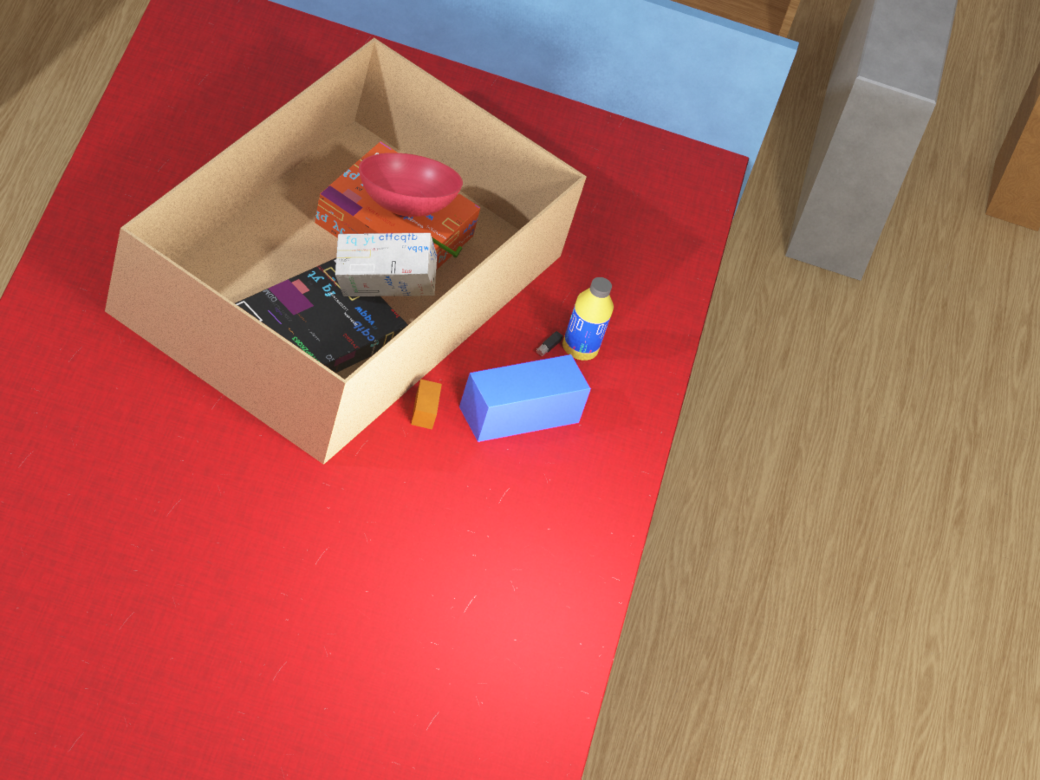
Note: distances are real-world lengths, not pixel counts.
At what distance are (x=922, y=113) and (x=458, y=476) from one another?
1662 mm

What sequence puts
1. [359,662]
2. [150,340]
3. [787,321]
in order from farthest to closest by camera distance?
[787,321]
[150,340]
[359,662]

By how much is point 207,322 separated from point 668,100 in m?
0.981

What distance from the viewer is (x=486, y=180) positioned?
4956 millimetres

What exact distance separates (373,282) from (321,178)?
0.317m

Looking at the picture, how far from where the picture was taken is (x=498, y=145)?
490.1cm

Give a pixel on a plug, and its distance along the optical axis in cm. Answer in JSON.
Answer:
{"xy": [549, 343], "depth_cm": 480.9}

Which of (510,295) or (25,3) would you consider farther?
(25,3)

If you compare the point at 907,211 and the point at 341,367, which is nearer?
the point at 341,367

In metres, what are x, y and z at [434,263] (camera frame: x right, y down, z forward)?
(-0.124, -0.184, 4.731)

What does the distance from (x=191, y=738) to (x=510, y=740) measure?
425 millimetres

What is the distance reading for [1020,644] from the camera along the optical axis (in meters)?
5.689

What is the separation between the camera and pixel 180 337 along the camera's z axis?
15.098 feet

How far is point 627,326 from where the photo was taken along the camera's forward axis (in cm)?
488.7

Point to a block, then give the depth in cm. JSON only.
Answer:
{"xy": [426, 404], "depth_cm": 464.4}

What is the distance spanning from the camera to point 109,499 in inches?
174.72

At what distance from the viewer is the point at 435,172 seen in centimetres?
486.7

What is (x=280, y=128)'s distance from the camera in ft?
15.815

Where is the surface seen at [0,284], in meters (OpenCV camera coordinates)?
(-0.912, -0.185, 5.727)
